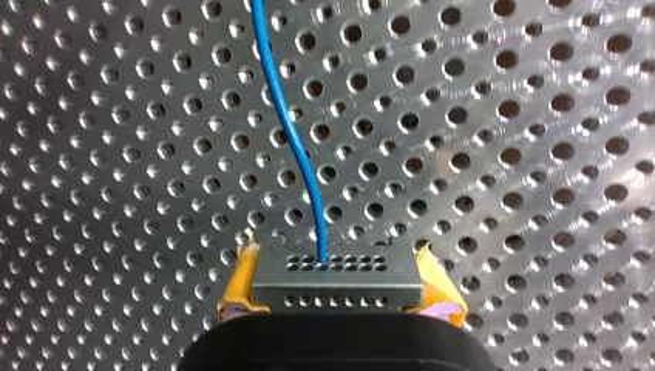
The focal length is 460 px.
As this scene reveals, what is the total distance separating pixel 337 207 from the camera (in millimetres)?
226

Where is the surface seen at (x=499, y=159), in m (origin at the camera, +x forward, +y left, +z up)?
(0.199, -0.073, 0.016)

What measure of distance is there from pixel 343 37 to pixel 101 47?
11.8 cm

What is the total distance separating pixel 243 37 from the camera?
0.677 feet

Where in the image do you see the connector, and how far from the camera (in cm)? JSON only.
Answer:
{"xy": [337, 272], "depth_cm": 12.3}

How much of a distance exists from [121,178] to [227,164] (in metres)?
0.061

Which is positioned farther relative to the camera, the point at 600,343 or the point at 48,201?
the point at 48,201

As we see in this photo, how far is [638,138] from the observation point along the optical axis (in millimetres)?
184

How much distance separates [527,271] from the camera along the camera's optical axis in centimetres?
21.1

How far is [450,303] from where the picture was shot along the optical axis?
0.120 metres

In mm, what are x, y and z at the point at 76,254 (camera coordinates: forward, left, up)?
(266, 144, -32)

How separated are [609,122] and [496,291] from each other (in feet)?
0.284

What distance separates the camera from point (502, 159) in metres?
0.200

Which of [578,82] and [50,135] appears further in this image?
[50,135]

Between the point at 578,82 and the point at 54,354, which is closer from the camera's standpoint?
the point at 578,82

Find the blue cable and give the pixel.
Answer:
(297, 139)

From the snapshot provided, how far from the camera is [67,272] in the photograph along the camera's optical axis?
0.272 meters

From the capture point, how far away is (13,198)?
0.865ft

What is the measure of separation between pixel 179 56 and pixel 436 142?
12.4 cm
